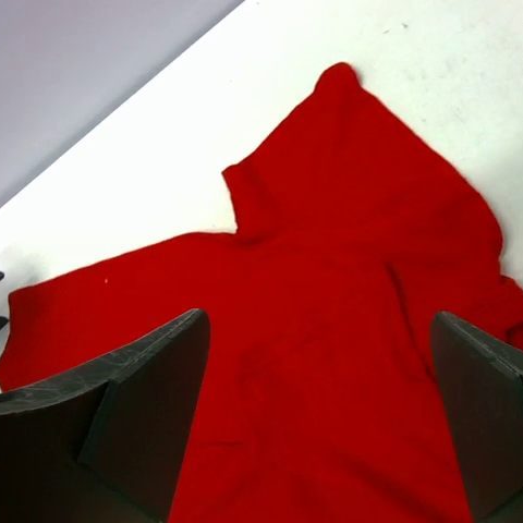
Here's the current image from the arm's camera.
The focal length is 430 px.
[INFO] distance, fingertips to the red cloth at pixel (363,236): 21 cm
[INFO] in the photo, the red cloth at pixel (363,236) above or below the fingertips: above
